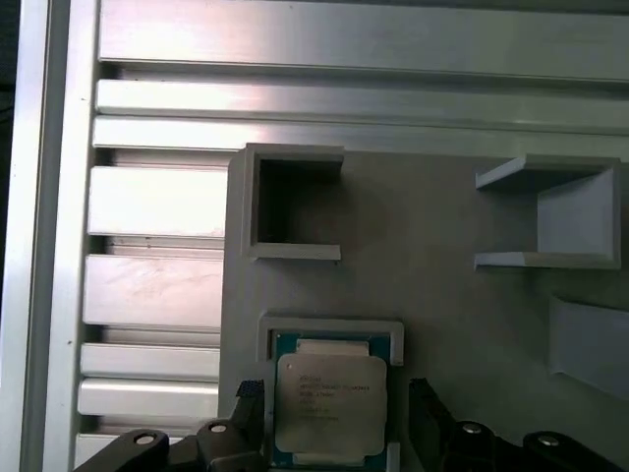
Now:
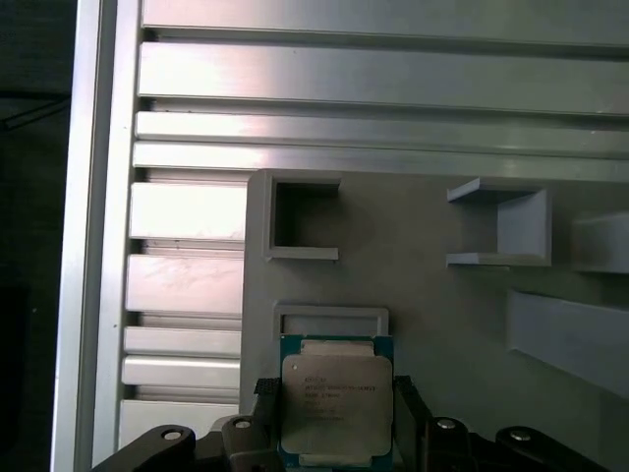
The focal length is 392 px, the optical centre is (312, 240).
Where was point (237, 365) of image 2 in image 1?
[215, 390]
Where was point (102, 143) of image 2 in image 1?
[55, 117]
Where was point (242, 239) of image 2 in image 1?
[223, 235]
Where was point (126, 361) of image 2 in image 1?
[83, 386]
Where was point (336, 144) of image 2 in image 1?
[340, 119]
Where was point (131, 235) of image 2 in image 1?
[90, 230]
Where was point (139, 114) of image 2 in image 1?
[100, 83]
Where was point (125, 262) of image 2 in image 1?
[82, 263]
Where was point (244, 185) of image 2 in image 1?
[226, 168]
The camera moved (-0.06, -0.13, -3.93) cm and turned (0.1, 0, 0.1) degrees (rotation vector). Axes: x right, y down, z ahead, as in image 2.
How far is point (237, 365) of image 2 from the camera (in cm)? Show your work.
Match in image 1: (215, 390)
Lens distortion: small
Corrected for the turn = (215, 390) rotated by (-0.1, 0, -0.1) degrees = (215, 391)
Parallax in y = 391 - 365 = 26 px
Pixels from centre = 391 - 240 = 151 px
Depth = (focal length * move down - pixels from centre * move ahead) / parallax = (392 * (-0.13) - 151 * (-3.93)) / 26 = (-50.96 - (-593.43)) / 26 = 542.47 / 26 = 20.9 cm
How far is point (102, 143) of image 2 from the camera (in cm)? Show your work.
Match in image 1: (55, 117)
Lens distortion: small
Corrected for the turn = (55, 117) rotated by (-0.1, 0, -0.1) degrees = (55, 118)
Parallax in x = 55 - 102 = -47 px
Pixels from centre = 55 - 312 = -257 px
Depth = (focal length * move right - pixels from centre * move ahead) / parallax = (392 * (-0.06) - (-257) * (-3.93)) / (-47) = (-23.52 - 1010.01) / (-47) = -1033.53 / (-47) = 22.0 cm
